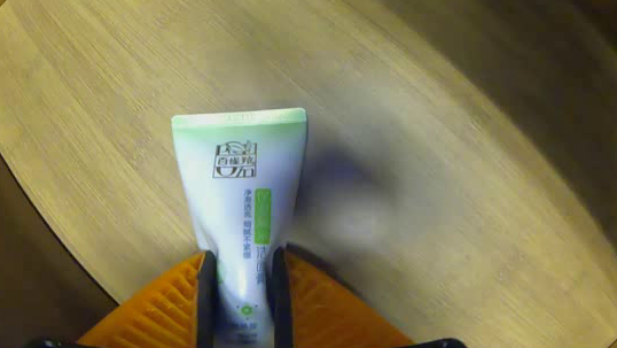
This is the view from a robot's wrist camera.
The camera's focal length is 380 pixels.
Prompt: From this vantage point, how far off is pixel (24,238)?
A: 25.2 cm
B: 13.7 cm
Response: B

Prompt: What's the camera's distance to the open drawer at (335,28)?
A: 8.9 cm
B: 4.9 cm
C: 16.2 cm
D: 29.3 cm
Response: C

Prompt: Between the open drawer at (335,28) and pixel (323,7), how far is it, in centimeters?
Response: 1.4 cm

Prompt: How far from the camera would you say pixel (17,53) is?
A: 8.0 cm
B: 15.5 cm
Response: B

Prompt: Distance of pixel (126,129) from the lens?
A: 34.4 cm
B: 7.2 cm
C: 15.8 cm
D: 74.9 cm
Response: C

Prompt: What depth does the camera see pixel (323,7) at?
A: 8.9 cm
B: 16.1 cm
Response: B

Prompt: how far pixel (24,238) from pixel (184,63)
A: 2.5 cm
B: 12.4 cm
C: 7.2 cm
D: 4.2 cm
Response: B

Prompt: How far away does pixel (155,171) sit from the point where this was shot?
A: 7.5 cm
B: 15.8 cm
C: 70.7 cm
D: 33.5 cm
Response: B

